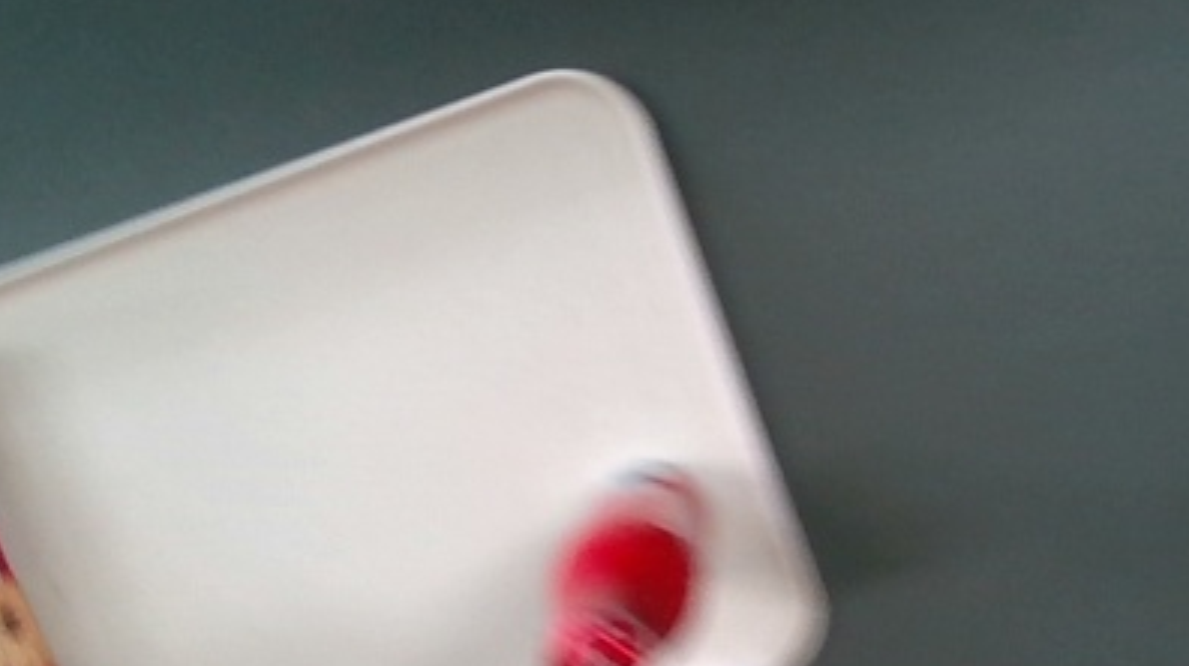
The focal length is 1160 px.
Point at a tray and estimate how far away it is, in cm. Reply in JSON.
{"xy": [316, 463], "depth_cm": 48.0}
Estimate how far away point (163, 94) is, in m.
0.456
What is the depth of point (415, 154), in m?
0.460
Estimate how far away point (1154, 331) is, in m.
0.480
